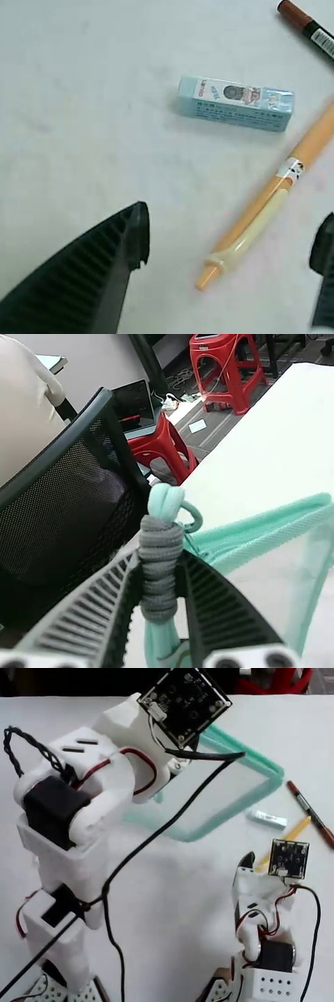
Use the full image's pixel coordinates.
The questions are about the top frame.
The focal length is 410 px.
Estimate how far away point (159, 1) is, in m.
0.26
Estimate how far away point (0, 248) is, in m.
0.17
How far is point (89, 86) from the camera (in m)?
0.22
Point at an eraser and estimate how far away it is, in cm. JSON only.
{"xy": [236, 102], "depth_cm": 19.4}
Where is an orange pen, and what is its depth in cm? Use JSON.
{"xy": [285, 181], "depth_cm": 18.1}
